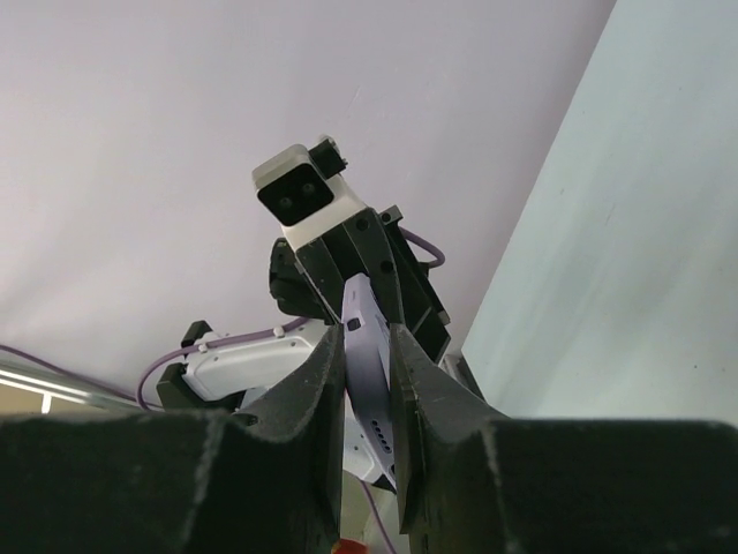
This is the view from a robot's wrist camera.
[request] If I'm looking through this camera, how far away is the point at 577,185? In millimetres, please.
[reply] Depth: 614 mm.
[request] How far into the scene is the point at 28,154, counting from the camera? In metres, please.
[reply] Around 0.757 m.
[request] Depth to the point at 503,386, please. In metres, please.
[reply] Estimated at 0.644 m.
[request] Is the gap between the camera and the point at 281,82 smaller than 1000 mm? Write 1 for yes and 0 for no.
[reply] 1
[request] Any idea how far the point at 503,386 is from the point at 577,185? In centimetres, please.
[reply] The distance is about 29.8 cm.
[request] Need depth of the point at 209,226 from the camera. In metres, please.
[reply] Around 0.804 m.
